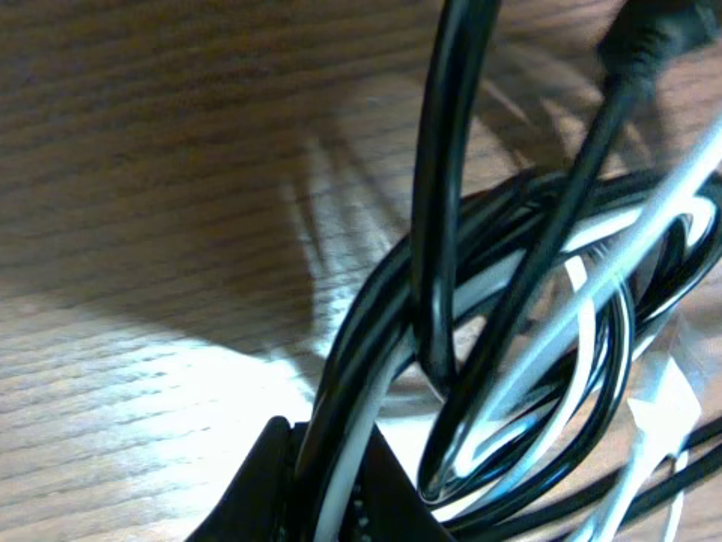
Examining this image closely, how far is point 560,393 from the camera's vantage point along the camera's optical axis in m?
0.114

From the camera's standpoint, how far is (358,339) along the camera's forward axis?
3.15 inches

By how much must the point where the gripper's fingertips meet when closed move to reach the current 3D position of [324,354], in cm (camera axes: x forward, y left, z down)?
(1.7, 0.0, -1.5)

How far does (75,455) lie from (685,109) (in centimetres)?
15.4

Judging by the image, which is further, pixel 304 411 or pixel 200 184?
pixel 304 411

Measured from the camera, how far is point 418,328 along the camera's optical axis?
0.280 ft

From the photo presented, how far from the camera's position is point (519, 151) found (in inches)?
4.04

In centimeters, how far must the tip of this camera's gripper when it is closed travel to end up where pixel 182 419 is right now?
3.6

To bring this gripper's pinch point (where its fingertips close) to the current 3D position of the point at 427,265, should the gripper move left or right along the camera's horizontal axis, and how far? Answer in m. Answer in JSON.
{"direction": "right", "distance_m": 0.020}

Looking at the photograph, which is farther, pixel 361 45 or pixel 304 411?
pixel 304 411

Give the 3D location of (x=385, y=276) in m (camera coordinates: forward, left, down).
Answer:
(0.087, -0.004, 0.001)

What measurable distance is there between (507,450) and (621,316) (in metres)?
0.039

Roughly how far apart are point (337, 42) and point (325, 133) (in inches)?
0.61

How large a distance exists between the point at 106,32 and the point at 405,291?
0.210 ft

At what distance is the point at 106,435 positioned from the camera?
10.6 centimetres

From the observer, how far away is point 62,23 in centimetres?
7.1

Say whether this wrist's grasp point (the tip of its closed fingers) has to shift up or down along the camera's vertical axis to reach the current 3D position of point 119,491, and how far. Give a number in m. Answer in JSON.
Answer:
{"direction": "down", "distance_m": 0.020}

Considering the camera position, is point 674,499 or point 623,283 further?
point 674,499

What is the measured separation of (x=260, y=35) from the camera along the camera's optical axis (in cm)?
8.0

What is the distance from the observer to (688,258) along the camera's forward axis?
11.5 cm

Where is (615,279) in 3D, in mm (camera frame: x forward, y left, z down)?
(106, -53, 2)

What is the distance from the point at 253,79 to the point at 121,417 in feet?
0.255

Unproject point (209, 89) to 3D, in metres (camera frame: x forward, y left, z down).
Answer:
(0.081, 0.026, -0.031)

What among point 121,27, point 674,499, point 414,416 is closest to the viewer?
point 121,27

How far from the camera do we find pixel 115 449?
0.108m

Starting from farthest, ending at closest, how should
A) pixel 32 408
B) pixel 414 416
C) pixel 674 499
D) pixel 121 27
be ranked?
1. pixel 674 499
2. pixel 414 416
3. pixel 32 408
4. pixel 121 27
